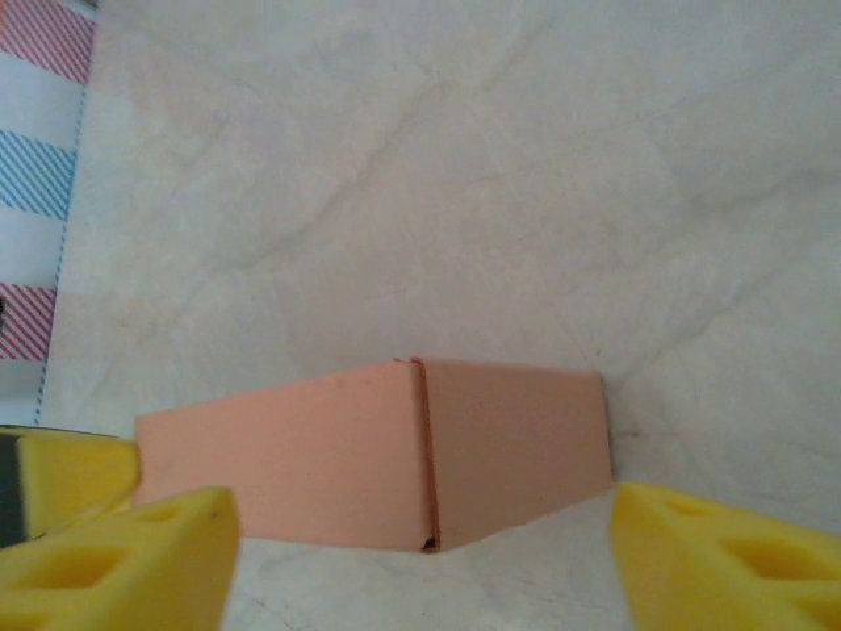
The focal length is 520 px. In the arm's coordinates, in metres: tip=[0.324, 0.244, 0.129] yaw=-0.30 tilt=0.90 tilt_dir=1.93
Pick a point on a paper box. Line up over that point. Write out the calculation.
Paper box: at (418, 454)
Going straight down, the gripper lands at: (536, 486)
Gap right in the picture ≈ -0.008 m
Gap up in the picture ≈ 0.010 m
Picture right, in the arm's axes = (cos(yaw), sin(yaw)) = (cos(-0.30), sin(-0.30)) = (0.955, -0.296)
Picture up, in the arm's axes = (-sin(yaw), cos(yaw)) = (0.296, 0.955)
Move = gap right · picture right + gap up · picture up = -0.008 · (0.955, -0.296) + 0.010 · (0.296, 0.955) = (-0.005, 0.012) m
New position = tip + move = (0.324, 0.244) + (-0.005, 0.012) = (0.319, 0.256) m
Distance to move = √((-0.005)² + 0.012²) = 0.013 m
Already lined up (within 0.02 m)? 0.013 < 0.02, so yes
